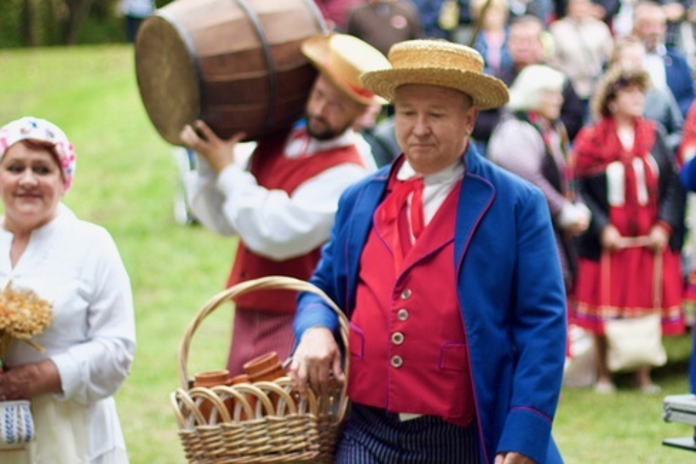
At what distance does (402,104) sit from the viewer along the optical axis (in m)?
7.55

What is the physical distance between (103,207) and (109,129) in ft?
20.4

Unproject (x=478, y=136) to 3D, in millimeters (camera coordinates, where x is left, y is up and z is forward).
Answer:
(-1013, 742, 20312)

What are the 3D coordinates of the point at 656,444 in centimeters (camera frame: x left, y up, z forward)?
(-179, -123, 1516)

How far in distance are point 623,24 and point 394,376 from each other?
22810 millimetres

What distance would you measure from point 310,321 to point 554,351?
0.77 meters

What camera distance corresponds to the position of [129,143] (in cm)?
3319

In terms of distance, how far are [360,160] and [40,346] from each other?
184 cm

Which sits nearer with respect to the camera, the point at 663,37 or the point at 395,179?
the point at 395,179

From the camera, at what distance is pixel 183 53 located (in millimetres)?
9485

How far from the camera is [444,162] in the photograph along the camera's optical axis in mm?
7570

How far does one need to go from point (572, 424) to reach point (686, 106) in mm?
7591

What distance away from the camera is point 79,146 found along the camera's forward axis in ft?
108

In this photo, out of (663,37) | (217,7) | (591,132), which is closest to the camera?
(217,7)

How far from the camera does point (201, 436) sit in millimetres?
7797

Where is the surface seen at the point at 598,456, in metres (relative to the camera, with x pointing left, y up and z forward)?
(-1.40, -1.26, 14.68)

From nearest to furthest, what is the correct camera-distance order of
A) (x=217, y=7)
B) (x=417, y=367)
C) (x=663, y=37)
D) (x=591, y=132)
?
1. (x=417, y=367)
2. (x=217, y=7)
3. (x=591, y=132)
4. (x=663, y=37)

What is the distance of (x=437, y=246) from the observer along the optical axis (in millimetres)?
7432

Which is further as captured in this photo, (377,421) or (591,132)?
(591,132)

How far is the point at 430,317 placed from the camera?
24.1 feet

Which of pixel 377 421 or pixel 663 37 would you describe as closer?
pixel 377 421

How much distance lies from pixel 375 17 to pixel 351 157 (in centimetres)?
1381

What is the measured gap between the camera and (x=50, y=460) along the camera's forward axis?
28.1ft
